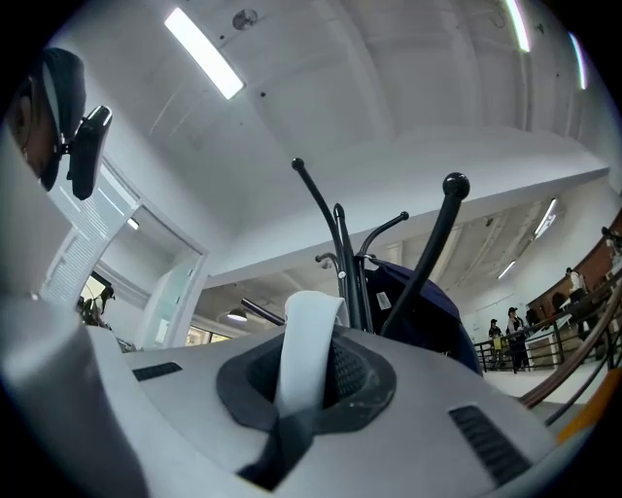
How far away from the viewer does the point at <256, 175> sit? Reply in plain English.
The point at <256, 175> lies at roughly 6.7 feet from the camera.
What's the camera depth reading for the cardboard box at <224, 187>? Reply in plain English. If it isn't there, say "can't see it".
can't see it
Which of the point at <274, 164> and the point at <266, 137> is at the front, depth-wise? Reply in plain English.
Between the point at <274, 164> and the point at <266, 137>, the lens is nearest to the point at <266, 137>.
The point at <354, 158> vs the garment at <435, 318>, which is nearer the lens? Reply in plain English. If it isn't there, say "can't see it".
Between the garment at <435, 318> and the point at <354, 158>, the nearer to the camera turns out to be the garment at <435, 318>.
